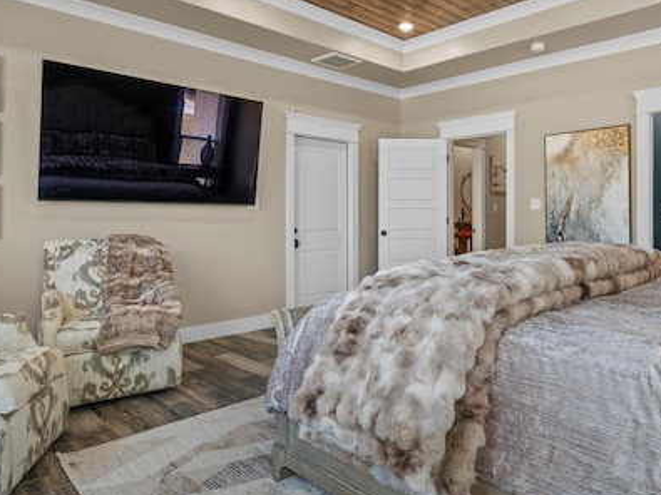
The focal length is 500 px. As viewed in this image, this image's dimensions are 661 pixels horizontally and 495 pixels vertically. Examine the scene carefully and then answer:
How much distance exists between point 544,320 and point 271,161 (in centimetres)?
381

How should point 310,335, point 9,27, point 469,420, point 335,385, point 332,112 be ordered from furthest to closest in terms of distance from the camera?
point 332,112 → point 9,27 → point 310,335 → point 335,385 → point 469,420

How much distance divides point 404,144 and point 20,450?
4.23 meters

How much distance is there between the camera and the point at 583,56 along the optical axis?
13.7 ft

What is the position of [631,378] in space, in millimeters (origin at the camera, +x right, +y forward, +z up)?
(725, 1127, -317)

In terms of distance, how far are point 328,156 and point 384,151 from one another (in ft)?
2.02

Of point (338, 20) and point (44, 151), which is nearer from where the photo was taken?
point (44, 151)

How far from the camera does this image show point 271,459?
2.24 m

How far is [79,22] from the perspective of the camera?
390 cm

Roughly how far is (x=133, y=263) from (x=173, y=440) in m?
1.57

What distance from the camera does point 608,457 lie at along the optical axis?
1.14 metres

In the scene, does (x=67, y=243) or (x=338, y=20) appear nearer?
(x=67, y=243)

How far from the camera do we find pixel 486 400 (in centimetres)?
136

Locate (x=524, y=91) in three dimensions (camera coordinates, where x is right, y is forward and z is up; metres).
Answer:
(1.98, 4.71, 1.59)

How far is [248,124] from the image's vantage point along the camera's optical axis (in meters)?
4.67

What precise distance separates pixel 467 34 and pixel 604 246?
307 cm

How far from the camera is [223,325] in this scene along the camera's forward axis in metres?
4.73

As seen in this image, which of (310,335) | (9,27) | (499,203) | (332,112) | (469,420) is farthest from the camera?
(499,203)

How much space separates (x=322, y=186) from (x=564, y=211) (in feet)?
8.32

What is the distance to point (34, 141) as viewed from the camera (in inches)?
149

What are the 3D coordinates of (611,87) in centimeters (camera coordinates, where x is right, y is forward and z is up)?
(252, 403, 143)

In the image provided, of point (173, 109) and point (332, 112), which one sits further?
point (332, 112)

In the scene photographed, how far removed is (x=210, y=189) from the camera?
4539mm
